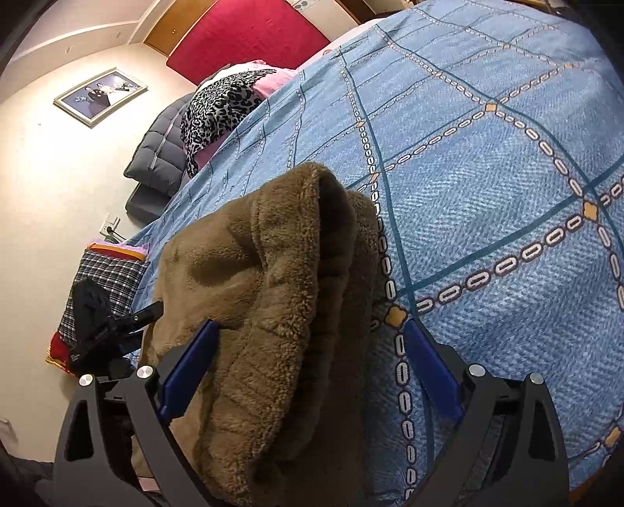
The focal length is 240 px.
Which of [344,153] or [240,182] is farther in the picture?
[240,182]

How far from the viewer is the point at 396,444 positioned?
89 mm

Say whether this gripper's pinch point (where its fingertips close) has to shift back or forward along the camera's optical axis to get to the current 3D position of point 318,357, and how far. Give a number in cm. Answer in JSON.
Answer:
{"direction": "back", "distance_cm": 3.5}

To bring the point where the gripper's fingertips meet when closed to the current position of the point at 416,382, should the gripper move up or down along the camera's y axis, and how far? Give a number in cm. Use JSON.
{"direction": "down", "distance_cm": 2.5}

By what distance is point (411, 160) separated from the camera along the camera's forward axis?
175 millimetres

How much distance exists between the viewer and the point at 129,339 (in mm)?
259

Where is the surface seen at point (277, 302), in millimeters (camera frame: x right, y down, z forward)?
(-13, 18, 95)

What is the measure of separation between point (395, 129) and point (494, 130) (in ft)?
0.38

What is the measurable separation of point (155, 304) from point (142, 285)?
0.63m

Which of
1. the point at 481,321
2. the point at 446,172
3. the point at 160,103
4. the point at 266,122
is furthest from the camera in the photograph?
the point at 160,103

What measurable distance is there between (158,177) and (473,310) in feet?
5.61

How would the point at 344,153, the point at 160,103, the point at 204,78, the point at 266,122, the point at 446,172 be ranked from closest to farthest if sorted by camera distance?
the point at 446,172 < the point at 344,153 < the point at 266,122 < the point at 160,103 < the point at 204,78

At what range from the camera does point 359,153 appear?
24.0cm

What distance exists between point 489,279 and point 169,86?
3.58m

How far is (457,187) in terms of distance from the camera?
12.5 cm

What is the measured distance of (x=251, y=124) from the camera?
0.62m

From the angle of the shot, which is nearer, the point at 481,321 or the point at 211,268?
the point at 481,321

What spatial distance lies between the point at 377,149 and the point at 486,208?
14.6 cm

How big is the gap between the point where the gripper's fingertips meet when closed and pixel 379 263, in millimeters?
55

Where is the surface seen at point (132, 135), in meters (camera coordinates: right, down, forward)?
(-1.545, -1.051, 1.467)

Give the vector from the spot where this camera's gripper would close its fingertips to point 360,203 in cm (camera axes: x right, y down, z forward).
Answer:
(3.1, -7.0, 1.7)

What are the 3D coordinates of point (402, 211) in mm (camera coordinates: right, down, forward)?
(62, -30, 149)

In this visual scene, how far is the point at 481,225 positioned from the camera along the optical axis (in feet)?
0.34

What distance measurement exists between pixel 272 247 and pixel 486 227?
111mm

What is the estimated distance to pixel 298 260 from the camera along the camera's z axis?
9.9 cm

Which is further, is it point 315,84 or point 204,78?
point 204,78

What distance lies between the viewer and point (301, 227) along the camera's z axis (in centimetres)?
10.3
